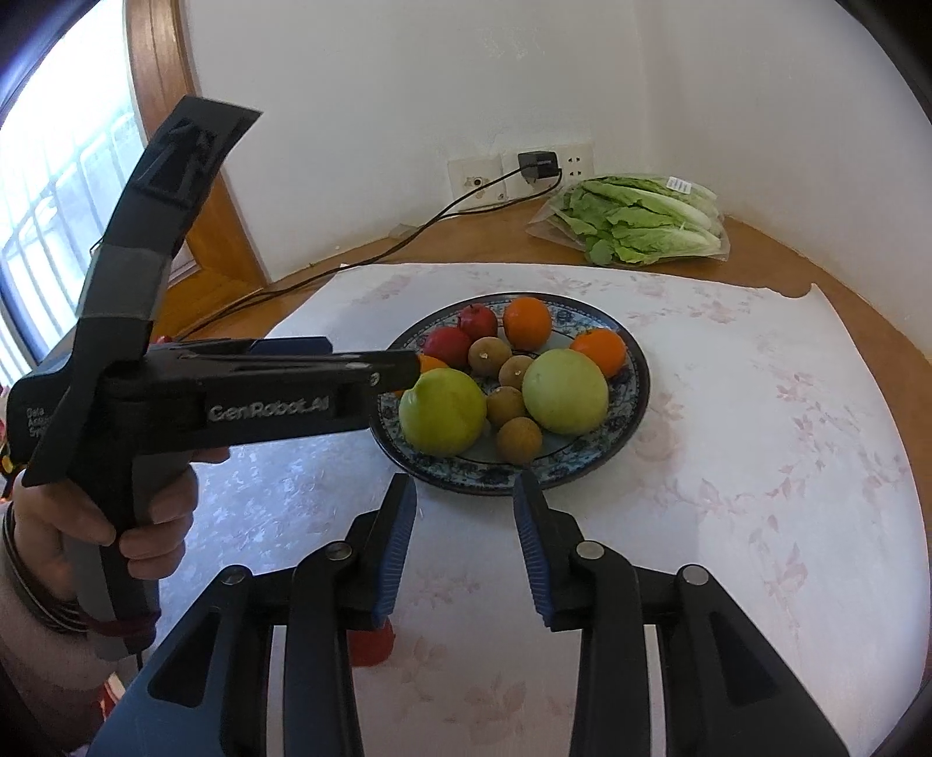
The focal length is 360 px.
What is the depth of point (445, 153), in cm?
47.6
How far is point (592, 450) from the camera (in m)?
0.173
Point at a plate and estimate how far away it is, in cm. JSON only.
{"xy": [564, 458], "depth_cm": 17.8}
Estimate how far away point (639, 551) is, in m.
0.141
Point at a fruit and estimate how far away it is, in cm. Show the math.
Pixel: (564, 387)
Edges: (522, 392), (608, 392)
Apparent span = 608 − 522 = 86 px
Actual span ≈ 4.4 cm
Depth = focal length × actual span / apparent span = 360 × 4.4 / 86 = 18.4 cm
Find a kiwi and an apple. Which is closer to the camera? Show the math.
Kiwi: at (519, 440), depth ≈ 17.3 cm
Apple: at (477, 319), depth ≈ 23.8 cm
Compare the depths: 17.3 < 23.8
Closer to the camera: kiwi
